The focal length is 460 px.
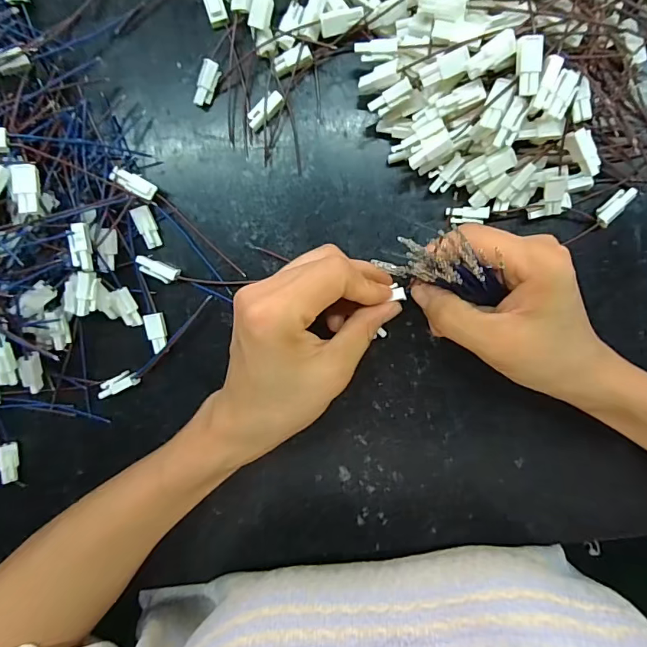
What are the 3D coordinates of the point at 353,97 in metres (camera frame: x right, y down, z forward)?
(0.018, -0.136, 0.272)

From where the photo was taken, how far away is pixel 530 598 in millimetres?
231

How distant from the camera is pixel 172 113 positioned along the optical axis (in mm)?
277

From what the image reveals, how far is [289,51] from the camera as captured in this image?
0.260 meters

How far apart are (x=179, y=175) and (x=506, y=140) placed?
19.0 centimetres

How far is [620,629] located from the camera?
221mm

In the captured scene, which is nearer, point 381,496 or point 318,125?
point 318,125

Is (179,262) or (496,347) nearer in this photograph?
(496,347)

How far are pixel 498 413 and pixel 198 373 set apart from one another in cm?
19.7

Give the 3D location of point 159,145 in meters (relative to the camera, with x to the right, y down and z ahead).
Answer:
(-0.099, -0.108, 0.280)

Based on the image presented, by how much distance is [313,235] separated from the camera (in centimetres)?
28.4

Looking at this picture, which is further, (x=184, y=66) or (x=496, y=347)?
(x=184, y=66)

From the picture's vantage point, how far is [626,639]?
21.5 centimetres

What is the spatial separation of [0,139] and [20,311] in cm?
9.0

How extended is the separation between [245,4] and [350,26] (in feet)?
0.194

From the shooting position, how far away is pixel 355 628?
226 millimetres

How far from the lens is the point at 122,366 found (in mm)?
293

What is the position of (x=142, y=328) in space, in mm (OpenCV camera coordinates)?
(-113, 3, 290)

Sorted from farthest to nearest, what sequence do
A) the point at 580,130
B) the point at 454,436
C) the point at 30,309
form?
the point at 454,436 > the point at 30,309 > the point at 580,130

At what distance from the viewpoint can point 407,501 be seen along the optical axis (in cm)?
30.5

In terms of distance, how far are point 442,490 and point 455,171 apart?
0.669ft

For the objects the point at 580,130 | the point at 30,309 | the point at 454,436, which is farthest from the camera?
the point at 454,436

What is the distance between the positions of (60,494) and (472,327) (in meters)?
0.286
